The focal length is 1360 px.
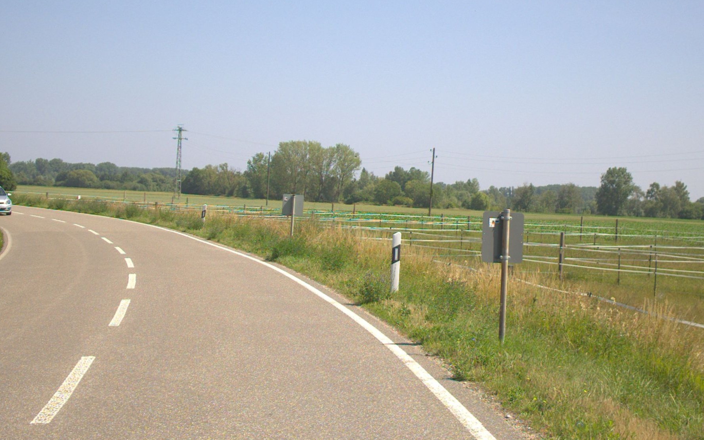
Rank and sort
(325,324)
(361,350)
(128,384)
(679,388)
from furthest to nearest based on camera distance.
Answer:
(325,324) > (361,350) > (679,388) > (128,384)

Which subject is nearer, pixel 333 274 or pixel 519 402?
pixel 519 402

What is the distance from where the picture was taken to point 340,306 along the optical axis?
1808 cm

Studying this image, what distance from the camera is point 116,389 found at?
1068cm

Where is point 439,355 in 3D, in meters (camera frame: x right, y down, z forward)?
(0.82, 1.26, 12.73)

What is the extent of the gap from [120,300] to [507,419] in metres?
10.6

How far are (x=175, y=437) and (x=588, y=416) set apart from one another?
8.82 ft

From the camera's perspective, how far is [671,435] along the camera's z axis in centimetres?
880

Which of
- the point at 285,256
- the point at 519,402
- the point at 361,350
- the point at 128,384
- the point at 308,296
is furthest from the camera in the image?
the point at 285,256

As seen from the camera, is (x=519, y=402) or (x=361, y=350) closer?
(x=519, y=402)

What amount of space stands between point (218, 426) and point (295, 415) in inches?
27.0

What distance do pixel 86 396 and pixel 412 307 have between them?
7.12m

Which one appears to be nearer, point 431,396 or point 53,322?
point 431,396

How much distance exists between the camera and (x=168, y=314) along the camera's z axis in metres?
16.9

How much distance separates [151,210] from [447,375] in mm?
50107

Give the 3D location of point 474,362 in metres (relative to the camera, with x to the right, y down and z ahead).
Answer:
(1.00, 1.16, 11.18)

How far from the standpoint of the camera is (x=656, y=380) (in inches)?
444

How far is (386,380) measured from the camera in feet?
36.2

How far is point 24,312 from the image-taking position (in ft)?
56.9

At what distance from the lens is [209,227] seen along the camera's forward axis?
4679 centimetres

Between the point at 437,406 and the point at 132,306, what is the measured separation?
8.96 m

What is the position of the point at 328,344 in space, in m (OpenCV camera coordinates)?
(-0.24, 1.24, 13.69)

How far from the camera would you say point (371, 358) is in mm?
12583
